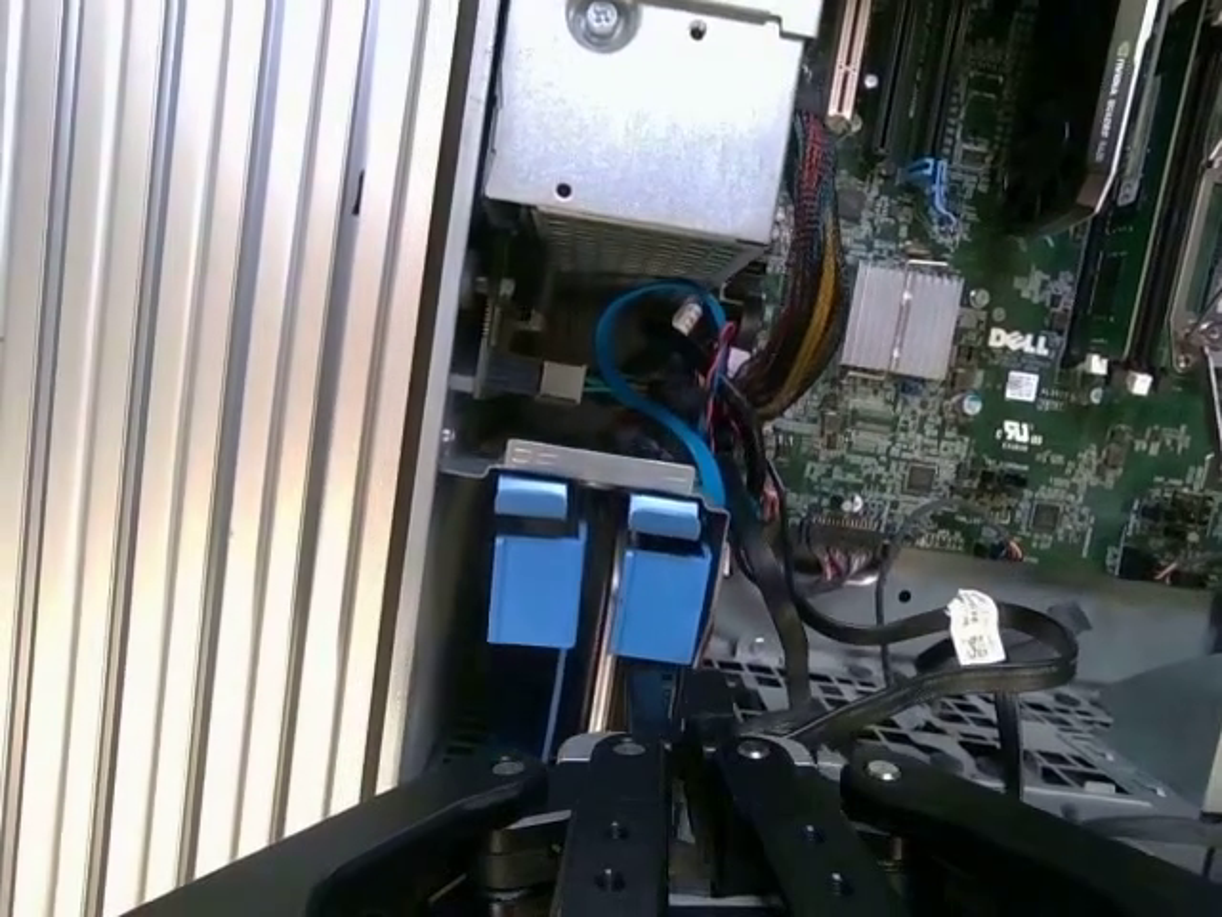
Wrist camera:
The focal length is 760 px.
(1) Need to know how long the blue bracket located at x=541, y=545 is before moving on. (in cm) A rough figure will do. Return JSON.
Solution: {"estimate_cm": 4}
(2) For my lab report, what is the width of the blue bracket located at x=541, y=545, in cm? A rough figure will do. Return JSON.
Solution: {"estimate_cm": 2}
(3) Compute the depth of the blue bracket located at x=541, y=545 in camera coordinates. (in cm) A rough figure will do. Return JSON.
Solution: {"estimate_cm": 18}
